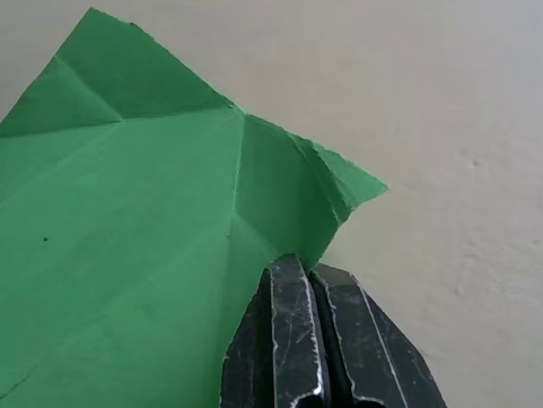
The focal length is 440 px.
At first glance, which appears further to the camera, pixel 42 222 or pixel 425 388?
pixel 42 222

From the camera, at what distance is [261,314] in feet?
0.239

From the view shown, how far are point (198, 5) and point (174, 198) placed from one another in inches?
4.38

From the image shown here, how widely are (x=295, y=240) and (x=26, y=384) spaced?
7.3 centimetres

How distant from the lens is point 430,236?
0.108 meters

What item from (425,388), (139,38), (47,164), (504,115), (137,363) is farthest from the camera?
(139,38)

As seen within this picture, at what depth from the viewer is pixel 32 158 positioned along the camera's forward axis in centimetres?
15.3

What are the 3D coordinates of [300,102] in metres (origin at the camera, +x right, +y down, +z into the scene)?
(0.010, -0.034, 0.148)

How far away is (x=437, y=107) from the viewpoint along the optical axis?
5.15 inches

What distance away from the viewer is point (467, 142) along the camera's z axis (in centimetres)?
12.1

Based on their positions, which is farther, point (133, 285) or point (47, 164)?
point (47, 164)

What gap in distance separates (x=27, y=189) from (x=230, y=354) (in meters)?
0.112

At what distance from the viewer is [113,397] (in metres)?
0.097

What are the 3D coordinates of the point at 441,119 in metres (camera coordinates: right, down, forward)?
(0.049, -0.024, 0.128)

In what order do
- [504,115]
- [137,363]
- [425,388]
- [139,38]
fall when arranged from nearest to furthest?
[425,388] < [137,363] < [504,115] < [139,38]

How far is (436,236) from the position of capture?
10.8 centimetres

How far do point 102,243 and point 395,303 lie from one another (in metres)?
0.082

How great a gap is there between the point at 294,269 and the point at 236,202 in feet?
0.122

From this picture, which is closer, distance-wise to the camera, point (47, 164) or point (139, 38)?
point (47, 164)

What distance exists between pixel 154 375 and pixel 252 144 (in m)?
0.069

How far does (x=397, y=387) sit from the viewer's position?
0.059 meters

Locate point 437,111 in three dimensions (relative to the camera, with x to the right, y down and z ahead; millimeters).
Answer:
(49, -27, 130)

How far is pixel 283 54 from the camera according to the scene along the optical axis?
0.540ft
